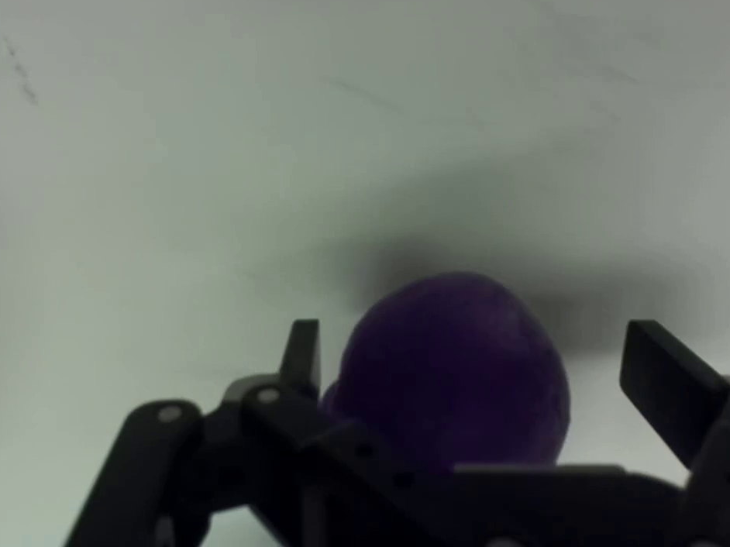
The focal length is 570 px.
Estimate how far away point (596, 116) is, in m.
0.165
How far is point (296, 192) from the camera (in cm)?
18.9
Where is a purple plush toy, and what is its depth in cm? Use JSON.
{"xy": [456, 369], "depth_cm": 14.0}
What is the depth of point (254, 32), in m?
0.180
